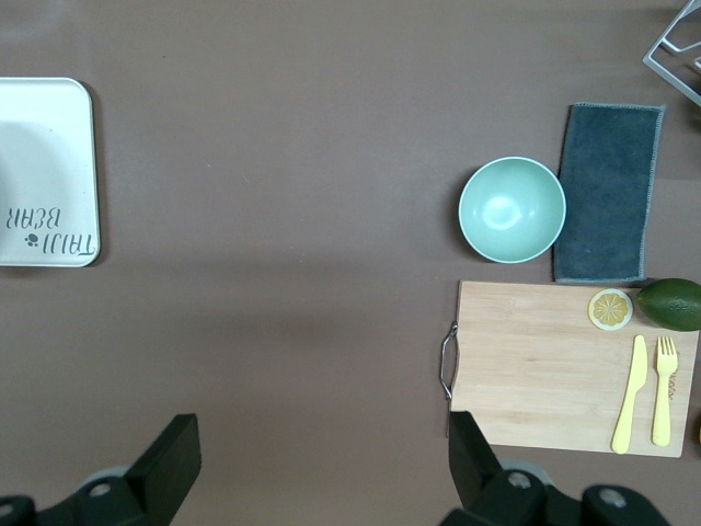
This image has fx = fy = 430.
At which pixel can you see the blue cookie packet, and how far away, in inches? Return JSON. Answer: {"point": null, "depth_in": null}
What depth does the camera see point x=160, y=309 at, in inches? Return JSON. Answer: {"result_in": 24.5}
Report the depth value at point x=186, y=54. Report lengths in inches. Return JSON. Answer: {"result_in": 22.8}
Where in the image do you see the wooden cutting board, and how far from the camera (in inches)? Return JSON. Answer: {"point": [548, 361], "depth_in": 23.3}
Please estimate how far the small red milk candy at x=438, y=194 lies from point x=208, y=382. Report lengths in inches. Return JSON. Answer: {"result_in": null}
